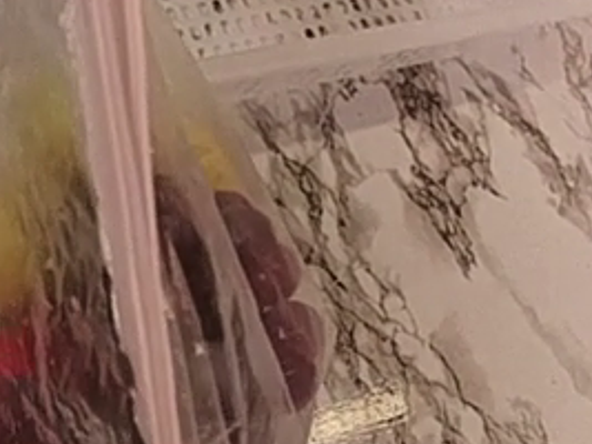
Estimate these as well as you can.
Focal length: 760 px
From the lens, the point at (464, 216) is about 435 mm away.
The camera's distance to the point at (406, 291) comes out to 409 mm.
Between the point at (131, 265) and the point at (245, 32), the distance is 375 mm.
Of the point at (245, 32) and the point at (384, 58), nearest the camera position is the point at (384, 58).
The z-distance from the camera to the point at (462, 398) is 396 mm.
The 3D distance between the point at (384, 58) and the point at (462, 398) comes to 182 mm.
